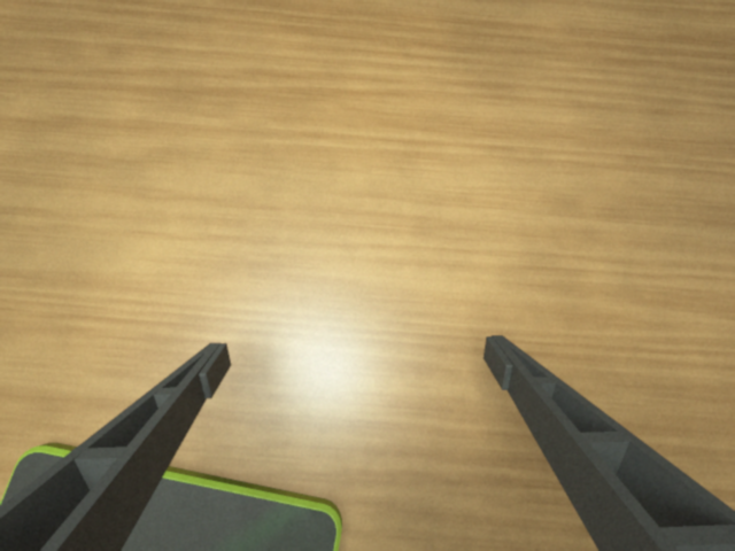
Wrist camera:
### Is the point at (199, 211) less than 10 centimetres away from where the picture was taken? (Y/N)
N

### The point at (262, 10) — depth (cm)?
approximately 19.8 centimetres

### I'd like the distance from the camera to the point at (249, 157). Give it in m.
approximately 0.175 metres

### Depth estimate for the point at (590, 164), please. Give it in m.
approximately 0.179 metres

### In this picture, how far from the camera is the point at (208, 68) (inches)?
approximately 7.4 inches

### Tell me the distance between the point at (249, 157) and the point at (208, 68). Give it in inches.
approximately 2.6 inches

